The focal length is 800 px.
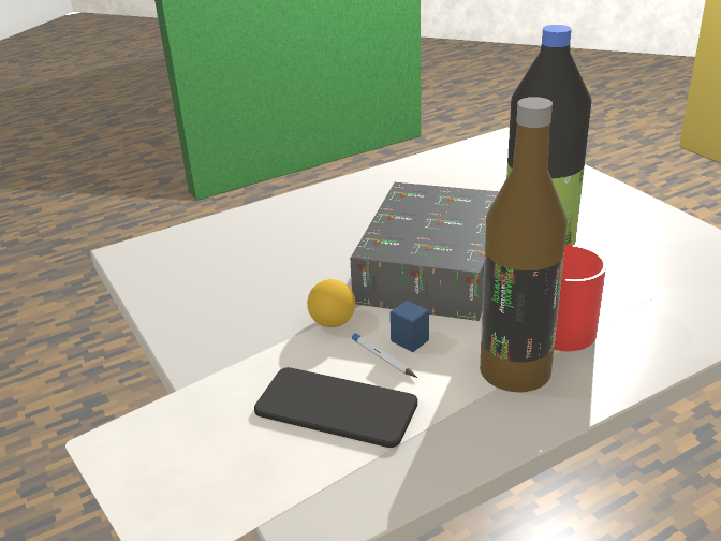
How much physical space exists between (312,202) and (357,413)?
488 millimetres

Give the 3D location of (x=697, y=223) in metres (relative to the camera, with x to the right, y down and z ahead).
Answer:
(0.466, -0.064, 1.116)

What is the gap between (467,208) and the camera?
104.2 centimetres

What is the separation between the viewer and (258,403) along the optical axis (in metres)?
0.83

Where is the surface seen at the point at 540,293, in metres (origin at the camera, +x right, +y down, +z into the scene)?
(0.173, 0.022, 0.774)

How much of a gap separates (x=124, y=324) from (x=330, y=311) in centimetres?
126.3

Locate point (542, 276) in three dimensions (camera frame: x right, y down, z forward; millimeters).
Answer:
(173, 6, 764)

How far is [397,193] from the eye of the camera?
42.80 inches

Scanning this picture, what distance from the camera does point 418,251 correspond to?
0.96 metres

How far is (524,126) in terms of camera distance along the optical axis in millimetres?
710

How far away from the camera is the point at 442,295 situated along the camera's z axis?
94.3 cm

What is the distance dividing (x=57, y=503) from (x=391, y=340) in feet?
3.14

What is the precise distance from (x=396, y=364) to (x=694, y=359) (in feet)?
1.06

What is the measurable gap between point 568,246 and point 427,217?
19.7 cm

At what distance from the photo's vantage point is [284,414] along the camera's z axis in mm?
813

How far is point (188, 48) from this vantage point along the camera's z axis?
2.37 m

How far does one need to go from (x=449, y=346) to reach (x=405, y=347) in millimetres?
50

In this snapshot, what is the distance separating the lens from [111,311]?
2092 mm
